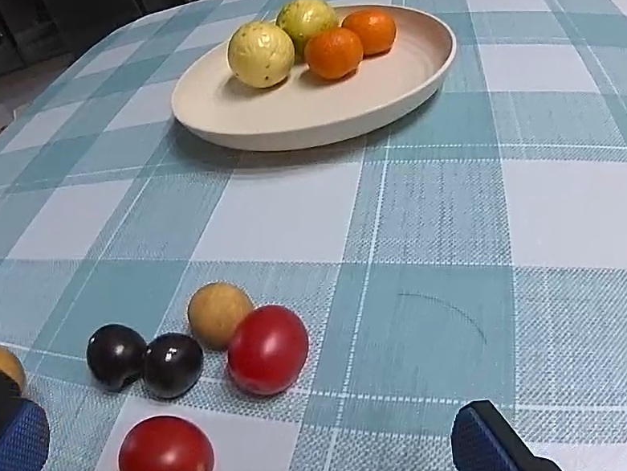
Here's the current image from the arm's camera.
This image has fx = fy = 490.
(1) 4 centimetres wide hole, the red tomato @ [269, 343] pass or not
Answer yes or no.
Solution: Yes
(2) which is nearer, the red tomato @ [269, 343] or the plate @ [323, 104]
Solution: The red tomato
